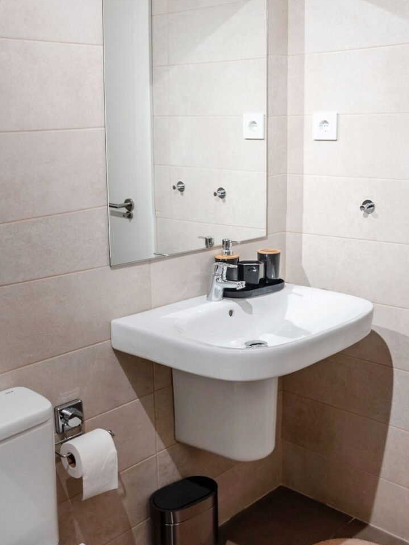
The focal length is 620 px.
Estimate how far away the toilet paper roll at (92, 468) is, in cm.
156.2
